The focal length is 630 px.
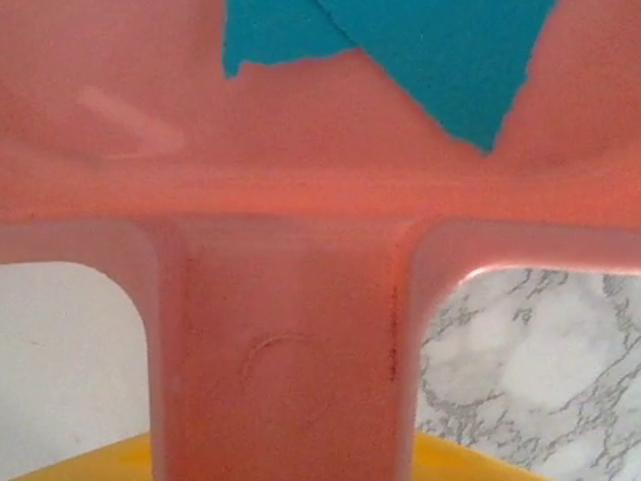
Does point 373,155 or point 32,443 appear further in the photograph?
point 32,443

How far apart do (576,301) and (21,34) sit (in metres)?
0.119

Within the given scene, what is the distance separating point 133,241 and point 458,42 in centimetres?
7.1

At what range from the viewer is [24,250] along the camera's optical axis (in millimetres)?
57

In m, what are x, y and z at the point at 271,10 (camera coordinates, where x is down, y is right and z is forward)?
(-0.037, -0.008, 0.102)

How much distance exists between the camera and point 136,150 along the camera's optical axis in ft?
0.334

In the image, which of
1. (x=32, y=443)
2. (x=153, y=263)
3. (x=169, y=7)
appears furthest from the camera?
(x=32, y=443)

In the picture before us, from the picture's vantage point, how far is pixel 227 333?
0.060 metres

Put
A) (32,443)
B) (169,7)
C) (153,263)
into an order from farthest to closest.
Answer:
(32,443), (169,7), (153,263)

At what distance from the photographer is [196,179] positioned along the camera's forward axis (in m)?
0.102

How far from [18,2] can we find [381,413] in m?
0.086

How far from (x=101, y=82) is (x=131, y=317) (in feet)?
0.183

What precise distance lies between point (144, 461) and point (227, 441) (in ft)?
0.065

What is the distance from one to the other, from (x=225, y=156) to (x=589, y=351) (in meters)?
0.093

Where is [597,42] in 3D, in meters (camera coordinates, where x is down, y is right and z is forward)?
(-0.032, 0.045, 0.105)

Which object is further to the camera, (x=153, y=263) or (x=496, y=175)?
(x=496, y=175)

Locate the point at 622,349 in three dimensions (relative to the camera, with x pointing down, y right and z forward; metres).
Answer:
(0.024, 0.067, 0.142)

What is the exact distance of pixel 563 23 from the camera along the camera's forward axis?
0.105 m

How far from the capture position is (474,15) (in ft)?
0.343

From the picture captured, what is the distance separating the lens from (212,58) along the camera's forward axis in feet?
0.336

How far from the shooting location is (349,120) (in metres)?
0.106

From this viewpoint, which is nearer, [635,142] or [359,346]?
[359,346]

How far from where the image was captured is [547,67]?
10.7cm
